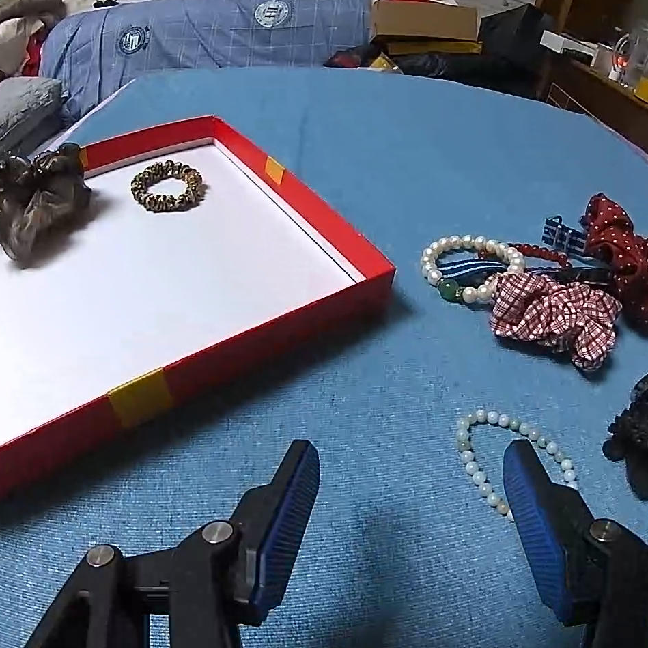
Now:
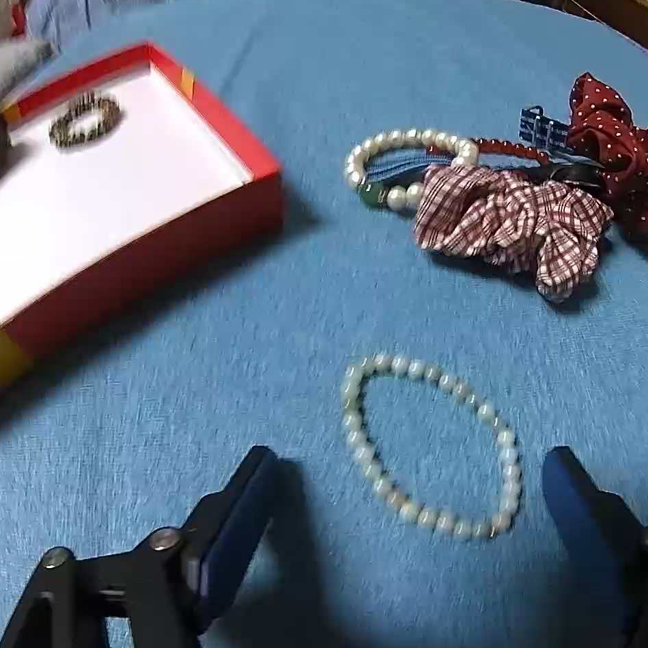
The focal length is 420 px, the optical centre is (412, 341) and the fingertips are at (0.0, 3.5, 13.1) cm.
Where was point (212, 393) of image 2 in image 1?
[356, 439]
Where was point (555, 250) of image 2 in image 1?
[590, 336]
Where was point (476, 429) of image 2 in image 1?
[546, 459]
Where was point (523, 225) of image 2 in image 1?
[569, 319]
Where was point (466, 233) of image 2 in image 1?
[528, 324]
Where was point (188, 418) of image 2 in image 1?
[338, 458]
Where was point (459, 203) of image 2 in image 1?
[523, 302]
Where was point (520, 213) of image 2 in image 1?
[565, 309]
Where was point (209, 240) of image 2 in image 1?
[334, 319]
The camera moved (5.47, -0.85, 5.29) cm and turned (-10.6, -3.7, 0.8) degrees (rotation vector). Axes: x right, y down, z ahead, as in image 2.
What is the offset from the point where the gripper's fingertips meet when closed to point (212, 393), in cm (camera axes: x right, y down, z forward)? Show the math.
In image 1: (356, 439)
Lens distortion: too large to triangulate
Estimated depth ≈ 12.8 cm
Right of the camera ≈ -6.7 cm
Down from the camera ≈ 1.8 cm
Offset = (right, down, depth) - fingertips = (-6.7, 1.8, 12.8) - (0.0, 3.5, 13.1) = (-6.7, -1.7, -0.3) cm
Between the fingers? no
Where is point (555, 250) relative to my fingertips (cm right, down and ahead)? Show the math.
In image 1: (590, 336)
Lens distortion: too large to triangulate
Estimated depth ≈ 15.1 cm
Right of the camera ≈ 5.4 cm
Down from the camera ≈ -3.4 cm
Offset = (right, down, depth) - fingertips = (5.4, -3.4, 15.1) - (0.0, 3.5, 13.1) = (5.4, -6.9, 2.0) cm
Between the fingers? no
